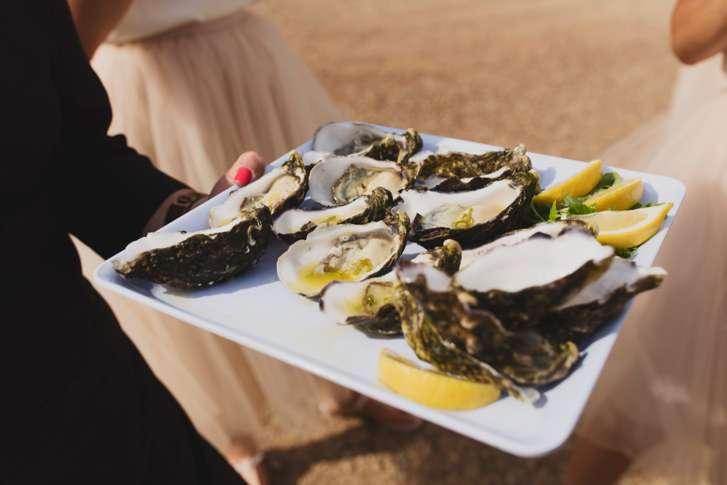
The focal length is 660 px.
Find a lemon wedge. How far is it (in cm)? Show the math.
Pixel: (433, 384)
Opposite edges: (379, 368), (495, 400)
Apparent size = √((495 - 379)² + (400 - 368)²) = 120 px
True size ≈ 6.8 cm
Distance = focal length · true size / apparent size = 660 · 6.8 / 120 = 37.4 cm
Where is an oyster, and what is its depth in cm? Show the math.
Pixel: (481, 333)
Opposite edges: (400, 283), (562, 377)
Apparent size = √((562 - 400)² + (377 - 283)²) = 187 px
True size ≈ 10.8 cm
Distance = focal length · true size / apparent size = 660 · 10.8 / 187 = 38.1 cm
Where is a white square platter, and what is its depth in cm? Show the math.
Pixel: (355, 349)
Opposite edges: (98, 283), (613, 340)
Apparent size = √((613 - 98)² + (340 - 283)²) = 518 px
True size ≈ 33.7 cm
Distance = focal length · true size / apparent size = 660 · 33.7 / 518 = 42.9 cm
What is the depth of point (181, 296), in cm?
48.0
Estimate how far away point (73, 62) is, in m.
0.553
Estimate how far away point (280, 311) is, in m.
0.462
